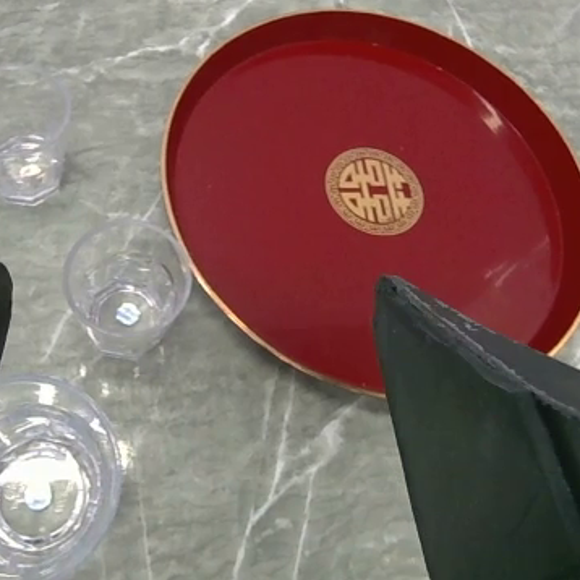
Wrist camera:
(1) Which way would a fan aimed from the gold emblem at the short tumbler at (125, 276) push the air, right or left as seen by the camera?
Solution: left
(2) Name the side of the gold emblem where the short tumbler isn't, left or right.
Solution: right
